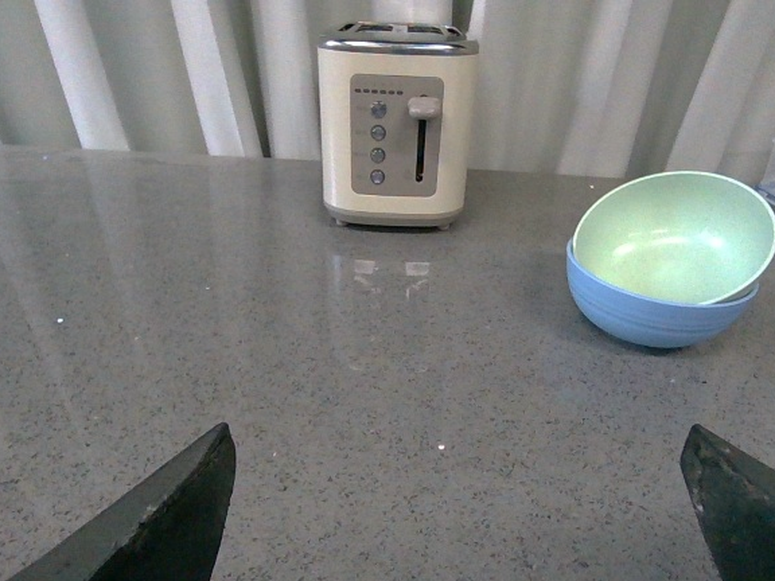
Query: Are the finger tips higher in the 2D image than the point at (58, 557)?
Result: Yes.
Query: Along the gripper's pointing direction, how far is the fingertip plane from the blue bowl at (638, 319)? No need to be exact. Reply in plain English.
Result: Estimated 10 inches.
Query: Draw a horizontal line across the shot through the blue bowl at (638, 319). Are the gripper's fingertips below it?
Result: Yes.
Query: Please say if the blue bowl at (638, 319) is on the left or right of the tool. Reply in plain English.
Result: Should be right.
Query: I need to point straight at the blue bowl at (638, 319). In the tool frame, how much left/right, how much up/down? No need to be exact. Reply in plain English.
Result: Go 6 inches to the right and 4 inches down.
